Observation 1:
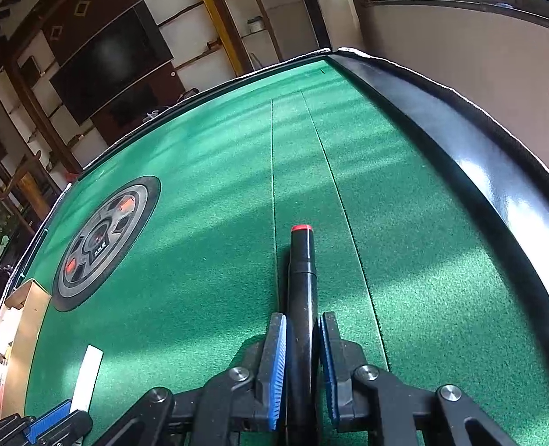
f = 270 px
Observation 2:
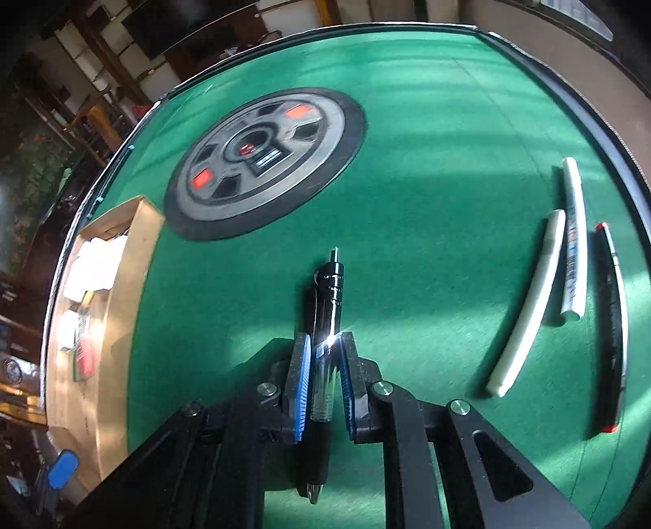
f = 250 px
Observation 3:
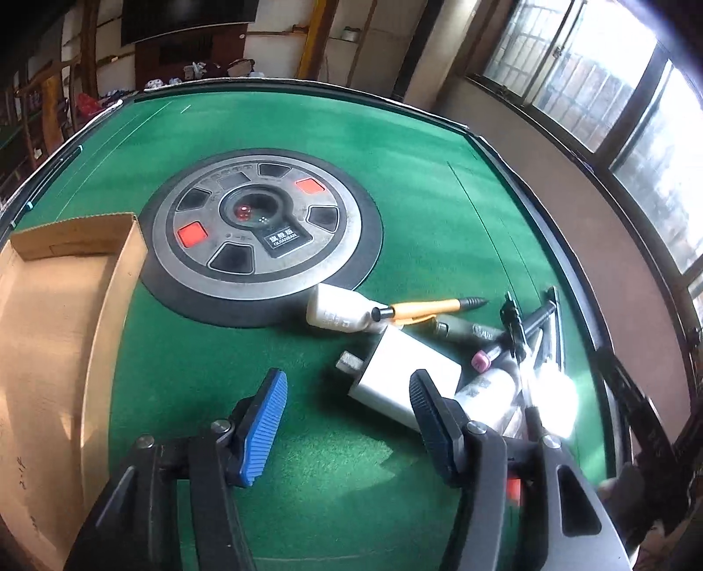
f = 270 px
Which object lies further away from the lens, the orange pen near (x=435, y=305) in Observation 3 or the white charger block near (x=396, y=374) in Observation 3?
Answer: The orange pen.
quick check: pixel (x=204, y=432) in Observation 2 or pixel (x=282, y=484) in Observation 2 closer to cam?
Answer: That would be pixel (x=204, y=432) in Observation 2.
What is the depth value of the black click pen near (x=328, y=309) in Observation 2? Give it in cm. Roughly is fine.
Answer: The camera is 13 centimeters from the black click pen near (x=328, y=309) in Observation 2.
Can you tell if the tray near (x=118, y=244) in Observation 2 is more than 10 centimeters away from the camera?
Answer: yep
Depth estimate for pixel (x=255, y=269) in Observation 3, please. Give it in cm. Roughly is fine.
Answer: Around 19 centimeters.
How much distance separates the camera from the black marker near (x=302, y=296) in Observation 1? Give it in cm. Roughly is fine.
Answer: About 13 centimeters from the camera.
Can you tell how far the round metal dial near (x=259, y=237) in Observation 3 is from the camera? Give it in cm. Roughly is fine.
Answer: It's about 20 centimeters away.
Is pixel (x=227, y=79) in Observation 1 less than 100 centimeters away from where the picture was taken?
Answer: nope
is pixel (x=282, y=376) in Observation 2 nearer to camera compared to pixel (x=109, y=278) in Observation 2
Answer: yep
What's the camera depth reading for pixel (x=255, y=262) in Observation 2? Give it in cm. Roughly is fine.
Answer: That's 17 centimeters.
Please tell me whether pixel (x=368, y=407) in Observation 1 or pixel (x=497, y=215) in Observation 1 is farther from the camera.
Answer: Pixel (x=497, y=215) in Observation 1, by depth.
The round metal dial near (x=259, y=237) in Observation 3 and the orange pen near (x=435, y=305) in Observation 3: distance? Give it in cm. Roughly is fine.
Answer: I get 14 centimeters.
